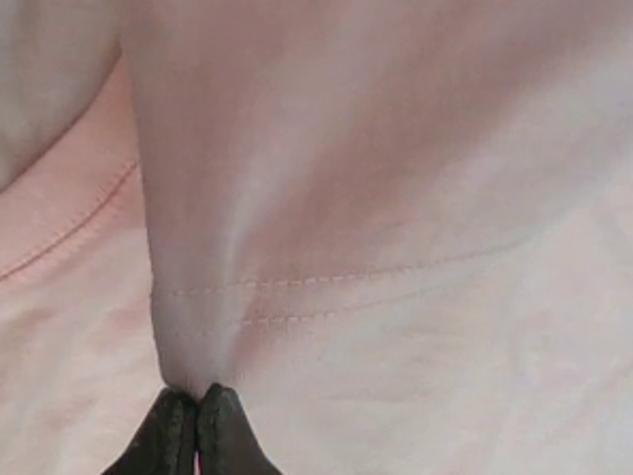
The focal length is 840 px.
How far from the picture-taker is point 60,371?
0.697 feet

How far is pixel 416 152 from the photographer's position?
0.223m

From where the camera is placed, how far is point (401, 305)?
0.255m

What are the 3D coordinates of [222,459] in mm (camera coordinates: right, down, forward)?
(-12, 28, 104)

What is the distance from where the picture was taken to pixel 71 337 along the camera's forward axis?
0.209 m

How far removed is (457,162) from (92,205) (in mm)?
96

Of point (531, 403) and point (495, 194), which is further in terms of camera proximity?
point (531, 403)

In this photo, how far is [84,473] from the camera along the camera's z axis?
0.235 metres

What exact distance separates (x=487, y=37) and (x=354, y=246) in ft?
0.203

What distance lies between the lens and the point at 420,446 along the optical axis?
0.298 m

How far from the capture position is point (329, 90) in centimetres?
21.1

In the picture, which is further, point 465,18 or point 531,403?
point 531,403

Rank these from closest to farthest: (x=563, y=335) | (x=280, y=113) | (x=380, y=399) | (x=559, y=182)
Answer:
(x=280, y=113) < (x=559, y=182) < (x=380, y=399) < (x=563, y=335)

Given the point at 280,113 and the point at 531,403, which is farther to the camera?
the point at 531,403

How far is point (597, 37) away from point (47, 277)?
0.154 m

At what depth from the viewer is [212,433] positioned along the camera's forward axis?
114 mm

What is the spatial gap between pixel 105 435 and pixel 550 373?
0.165m

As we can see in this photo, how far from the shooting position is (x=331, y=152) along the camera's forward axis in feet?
0.704

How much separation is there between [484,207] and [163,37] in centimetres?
10.1

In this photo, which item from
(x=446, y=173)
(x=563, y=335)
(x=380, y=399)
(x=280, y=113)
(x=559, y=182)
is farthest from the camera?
(x=563, y=335)

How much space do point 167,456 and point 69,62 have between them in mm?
107

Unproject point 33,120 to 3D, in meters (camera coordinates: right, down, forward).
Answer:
(-0.063, -0.026, 0.182)

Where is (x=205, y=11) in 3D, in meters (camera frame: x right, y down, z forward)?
(-0.026, -0.051, 0.191)
